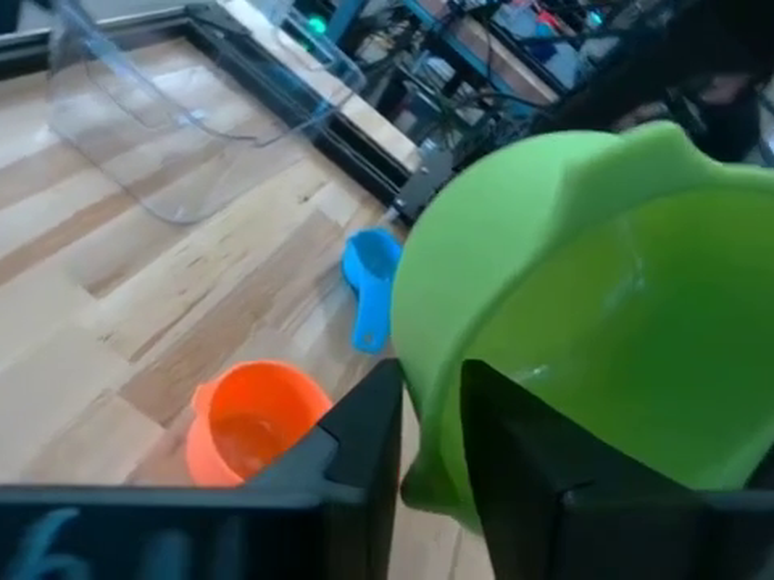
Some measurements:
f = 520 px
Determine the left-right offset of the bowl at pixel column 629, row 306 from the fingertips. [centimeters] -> 5 centimeters to the right
